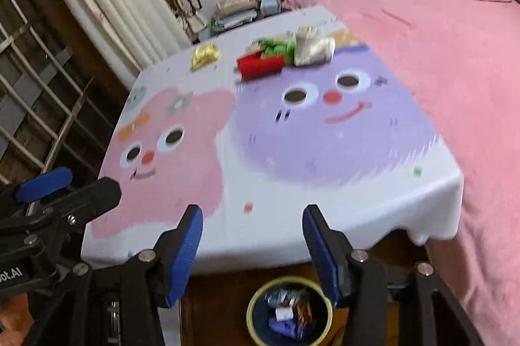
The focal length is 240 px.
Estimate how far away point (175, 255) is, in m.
0.081
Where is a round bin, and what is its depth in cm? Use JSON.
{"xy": [290, 314], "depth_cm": 59.2}
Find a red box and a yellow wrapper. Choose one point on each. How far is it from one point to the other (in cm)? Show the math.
Red box: at (261, 64), depth ≈ 44.8 cm
Yellow wrapper: at (205, 54), depth ≈ 56.2 cm
Gap in the image plane ≈ 15.4 cm
Depth gap = 56.2 − 44.8 = 11.4 cm
Total distance = √(gap in the image plane² + depth gap²) = √(15.4² + 11.4²) = 19.2 cm
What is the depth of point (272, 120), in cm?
39.3
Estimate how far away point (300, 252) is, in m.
0.306
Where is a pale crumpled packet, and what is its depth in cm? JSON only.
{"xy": [314, 48], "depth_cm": 42.1}
